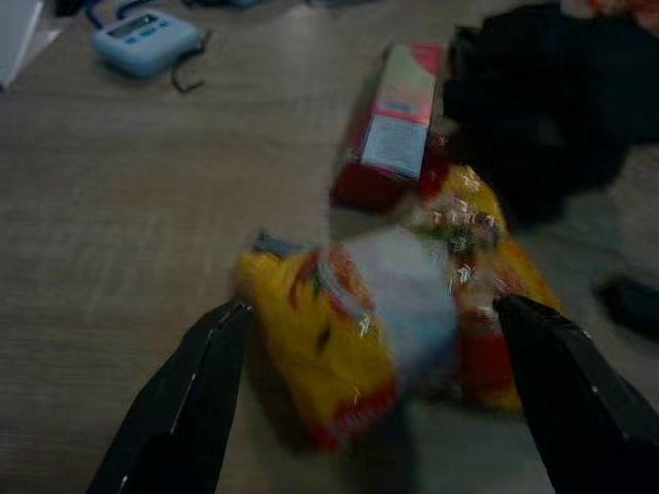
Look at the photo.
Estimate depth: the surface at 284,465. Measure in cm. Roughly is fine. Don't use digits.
thirteen centimetres
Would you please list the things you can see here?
I can see yellow and red packets, a red box with a pale label, a light blue device with a small display and a hook, some dark items, and two black gripper fingers.
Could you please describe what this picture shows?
A dim, slightly blurry view from a gripper shows shiny yellow and red packets on a wood-grain surface, with a red box, a light blue device and some dark items around them.
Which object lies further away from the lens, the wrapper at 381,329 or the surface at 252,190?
the surface at 252,190
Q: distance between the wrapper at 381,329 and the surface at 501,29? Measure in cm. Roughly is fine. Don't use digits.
thirteen centimetres
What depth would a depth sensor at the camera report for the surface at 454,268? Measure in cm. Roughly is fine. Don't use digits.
thirteen centimetres
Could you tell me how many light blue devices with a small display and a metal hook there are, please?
There is one light blue device with a small display and a metal hook.
